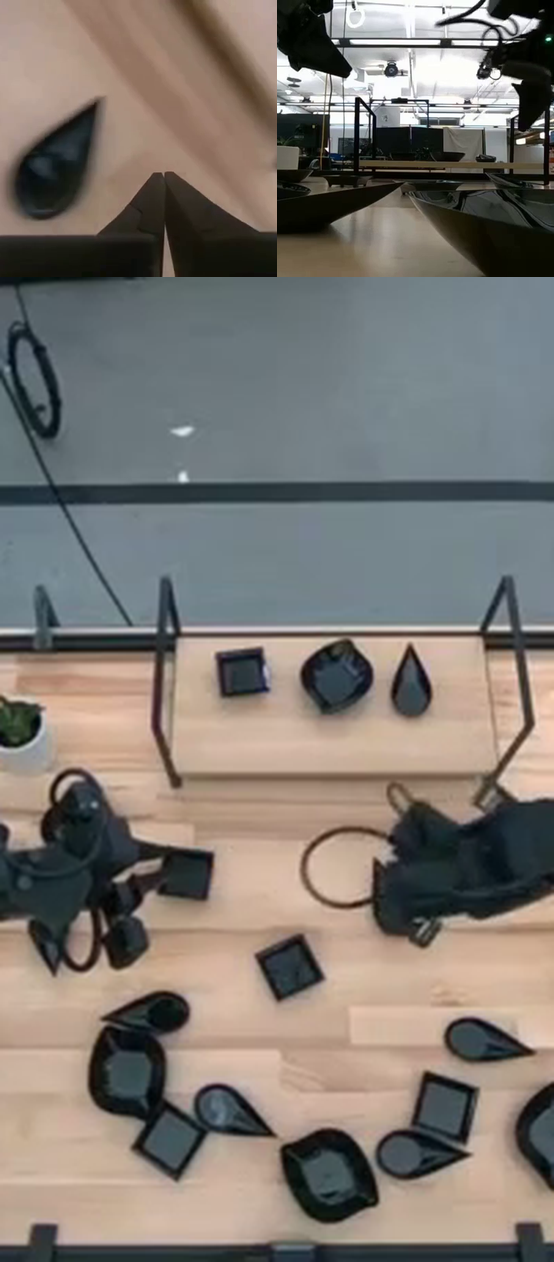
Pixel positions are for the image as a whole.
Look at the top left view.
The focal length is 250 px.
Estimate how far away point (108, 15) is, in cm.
20.5
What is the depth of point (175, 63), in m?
0.218
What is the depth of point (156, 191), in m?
0.083
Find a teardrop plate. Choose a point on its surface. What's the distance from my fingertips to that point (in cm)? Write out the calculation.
Where the fingertips would meet: at (165, 182), depth ≈ 10.9 cm
Teardrop plate: at (51, 173), depth ≈ 17.5 cm
Forward = object depth − fingertip depth = 17.5 − 10.9 = 6.6 cm
Right of the fingertips ≈ -7.4 cm
Down from the fingertips ≈ 0.5 cm
Straight-line distance = √(forward² + right² + down²) = √(6.6² + (-7.4)² + 0.5²) = 9.9 cm
